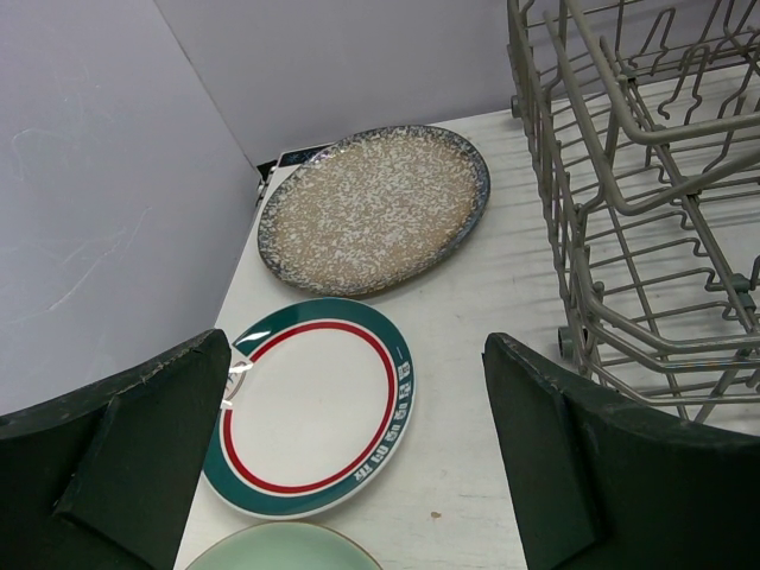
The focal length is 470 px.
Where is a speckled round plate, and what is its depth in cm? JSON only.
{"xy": [374, 209], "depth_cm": 54.0}
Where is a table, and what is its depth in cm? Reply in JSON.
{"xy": [498, 297], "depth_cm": 42.1}
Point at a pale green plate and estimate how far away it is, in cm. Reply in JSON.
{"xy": [279, 550], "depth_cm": 32.3}
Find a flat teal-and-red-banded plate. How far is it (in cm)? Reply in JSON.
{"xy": [316, 411], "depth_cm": 39.7}
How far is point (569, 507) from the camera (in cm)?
8.5
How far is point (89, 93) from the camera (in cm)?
43.3
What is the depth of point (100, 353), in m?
0.411
